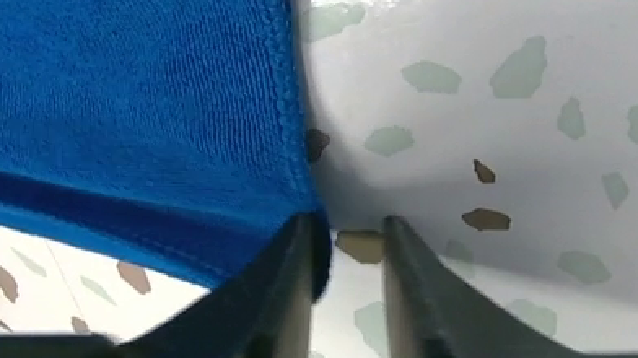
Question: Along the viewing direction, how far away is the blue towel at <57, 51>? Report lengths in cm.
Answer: 15.8 cm.

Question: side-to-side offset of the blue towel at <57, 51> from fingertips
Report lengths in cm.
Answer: Left: 7.2 cm.

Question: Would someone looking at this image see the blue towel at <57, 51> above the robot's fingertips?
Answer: Yes.

